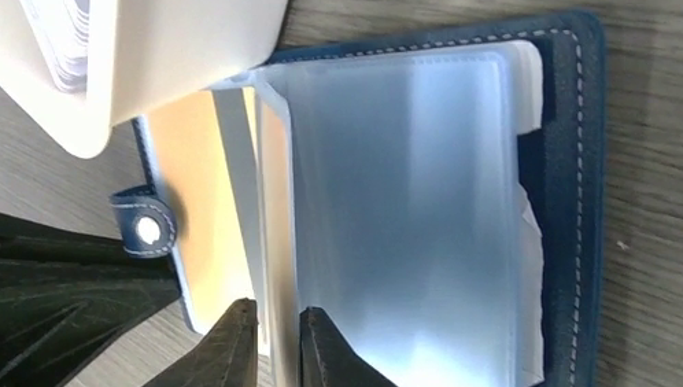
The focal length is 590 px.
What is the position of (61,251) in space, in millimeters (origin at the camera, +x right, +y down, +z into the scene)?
(-101, 21, 203)

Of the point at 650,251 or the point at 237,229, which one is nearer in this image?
the point at 650,251

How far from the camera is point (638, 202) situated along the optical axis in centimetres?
12.4

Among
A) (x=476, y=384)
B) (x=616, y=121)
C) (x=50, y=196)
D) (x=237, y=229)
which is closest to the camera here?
(x=616, y=121)

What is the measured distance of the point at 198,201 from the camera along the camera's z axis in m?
0.192

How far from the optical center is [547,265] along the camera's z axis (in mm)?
134

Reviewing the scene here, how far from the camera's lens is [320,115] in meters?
0.148

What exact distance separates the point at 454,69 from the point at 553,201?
0.114 ft

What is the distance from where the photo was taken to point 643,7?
11.4 centimetres

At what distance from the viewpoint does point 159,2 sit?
0.115 m

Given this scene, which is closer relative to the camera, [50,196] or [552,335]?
[552,335]

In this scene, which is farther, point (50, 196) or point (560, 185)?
point (50, 196)

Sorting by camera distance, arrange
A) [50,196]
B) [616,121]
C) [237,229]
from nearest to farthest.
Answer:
[616,121] → [237,229] → [50,196]

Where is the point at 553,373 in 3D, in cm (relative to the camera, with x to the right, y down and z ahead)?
(5.0, 4.3, 14.1)

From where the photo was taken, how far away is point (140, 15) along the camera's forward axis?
113mm

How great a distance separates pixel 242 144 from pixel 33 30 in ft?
0.203

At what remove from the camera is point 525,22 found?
125 millimetres

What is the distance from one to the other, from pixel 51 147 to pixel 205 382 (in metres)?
0.221

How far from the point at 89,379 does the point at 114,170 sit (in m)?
0.160

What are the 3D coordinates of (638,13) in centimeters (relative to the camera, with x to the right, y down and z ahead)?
(5.3, -3.2, 11.5)

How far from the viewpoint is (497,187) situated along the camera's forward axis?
0.128m

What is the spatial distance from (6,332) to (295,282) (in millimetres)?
108

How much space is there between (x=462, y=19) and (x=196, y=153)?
0.297 ft
